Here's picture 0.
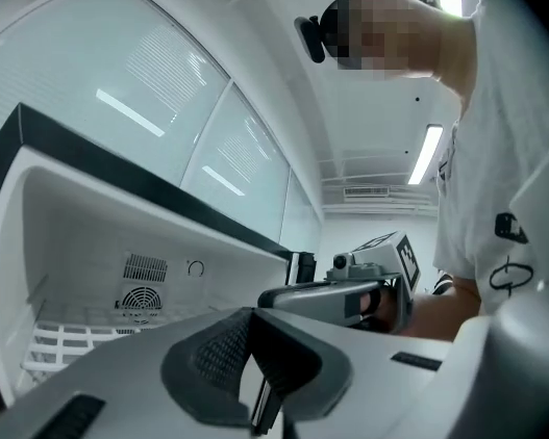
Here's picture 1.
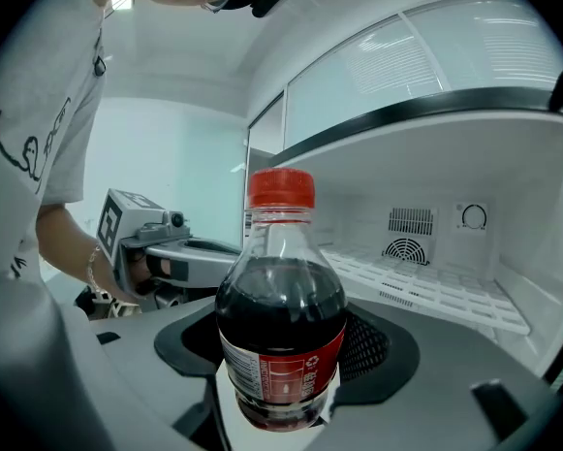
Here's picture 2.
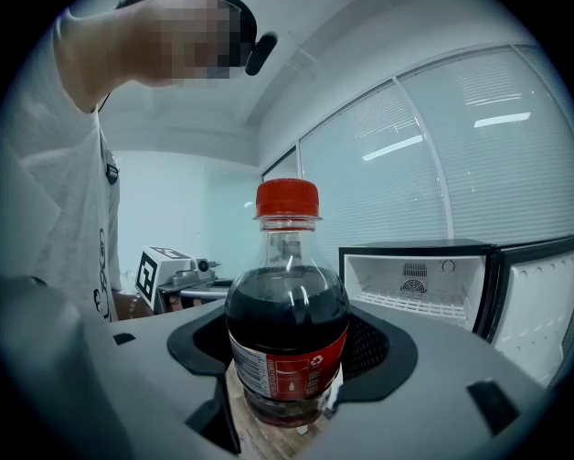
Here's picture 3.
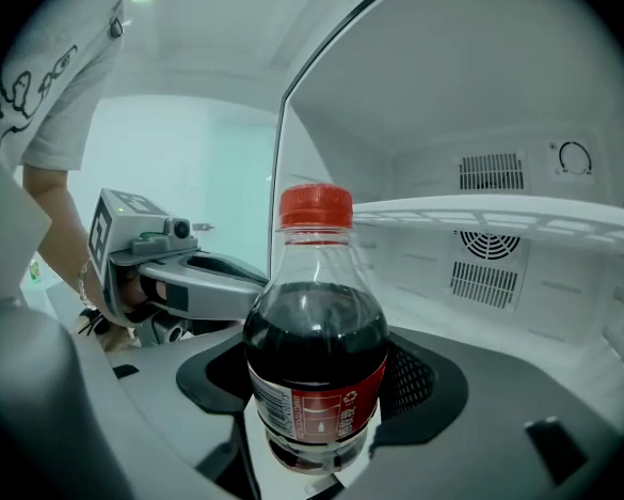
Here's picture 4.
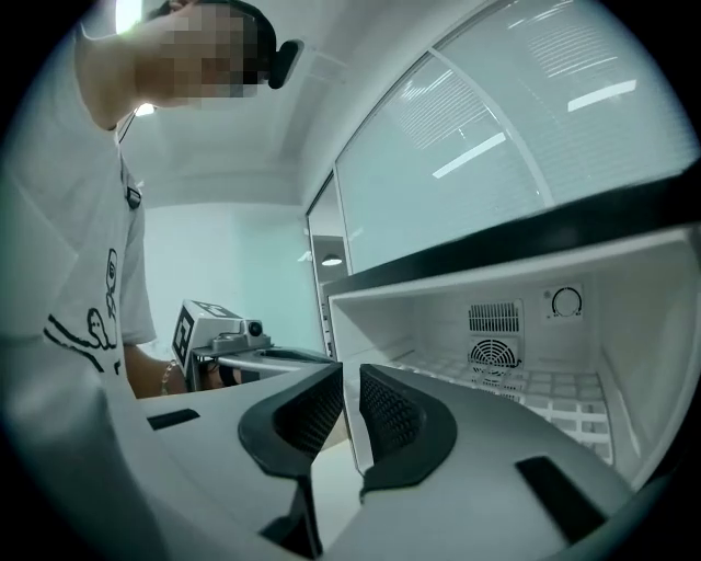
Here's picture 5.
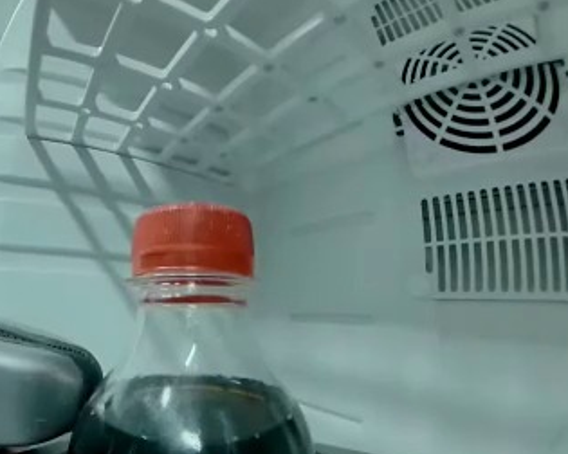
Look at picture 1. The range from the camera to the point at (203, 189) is 1644 mm.
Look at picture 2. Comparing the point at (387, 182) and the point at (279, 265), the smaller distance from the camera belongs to the point at (279, 265).
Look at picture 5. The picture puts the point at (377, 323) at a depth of 150 mm.
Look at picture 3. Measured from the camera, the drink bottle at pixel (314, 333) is 67 mm away.
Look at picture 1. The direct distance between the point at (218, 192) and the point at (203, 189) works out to 182 mm.
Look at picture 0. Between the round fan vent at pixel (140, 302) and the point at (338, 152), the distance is 2930 mm.
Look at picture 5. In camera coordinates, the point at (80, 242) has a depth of 129 mm.
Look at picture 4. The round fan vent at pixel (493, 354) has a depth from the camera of 220 mm.
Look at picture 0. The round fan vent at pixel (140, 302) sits 212 mm from the camera.
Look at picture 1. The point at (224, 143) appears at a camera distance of 1684 mm.
